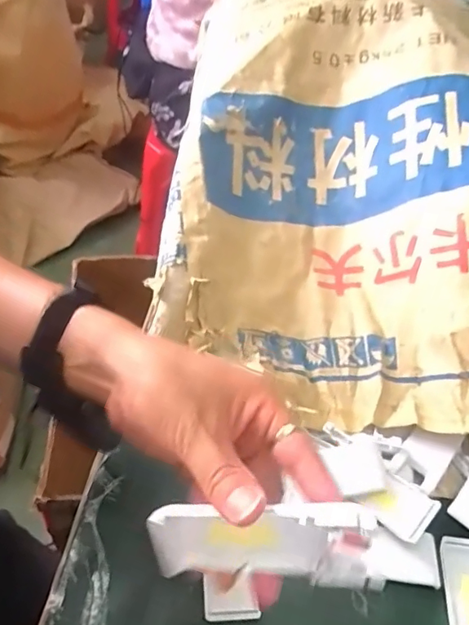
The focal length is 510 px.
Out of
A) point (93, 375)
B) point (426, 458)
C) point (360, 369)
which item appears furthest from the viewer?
point (360, 369)

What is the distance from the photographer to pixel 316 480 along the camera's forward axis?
9.67 inches

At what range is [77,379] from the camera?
303 millimetres

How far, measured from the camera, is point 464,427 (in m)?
0.43

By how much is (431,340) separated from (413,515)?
155 mm

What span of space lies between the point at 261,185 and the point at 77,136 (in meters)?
1.79

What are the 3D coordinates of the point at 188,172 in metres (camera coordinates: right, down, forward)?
(-0.046, -0.141, 0.522)

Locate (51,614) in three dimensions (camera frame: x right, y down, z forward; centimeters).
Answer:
(-13.0, 21.5, 35.4)

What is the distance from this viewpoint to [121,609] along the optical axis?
364mm

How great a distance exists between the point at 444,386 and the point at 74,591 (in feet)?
1.13

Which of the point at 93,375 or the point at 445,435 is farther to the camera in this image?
the point at 445,435

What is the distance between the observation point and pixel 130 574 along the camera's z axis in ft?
1.24

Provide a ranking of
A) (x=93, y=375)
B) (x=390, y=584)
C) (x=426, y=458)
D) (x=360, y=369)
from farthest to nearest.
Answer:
(x=360, y=369) → (x=426, y=458) → (x=390, y=584) → (x=93, y=375)

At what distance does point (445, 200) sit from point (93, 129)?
1852 mm

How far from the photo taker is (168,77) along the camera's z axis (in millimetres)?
1194

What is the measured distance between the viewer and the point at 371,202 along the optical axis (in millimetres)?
549

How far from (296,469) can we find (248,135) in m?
0.42

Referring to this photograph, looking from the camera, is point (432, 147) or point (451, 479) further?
point (432, 147)

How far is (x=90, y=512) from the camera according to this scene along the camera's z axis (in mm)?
398

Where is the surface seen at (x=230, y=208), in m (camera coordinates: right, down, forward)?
(-0.005, -0.108, 0.538)

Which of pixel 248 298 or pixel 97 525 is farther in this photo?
pixel 248 298

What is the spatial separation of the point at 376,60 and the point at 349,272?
275 mm

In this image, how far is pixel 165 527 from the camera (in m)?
0.24
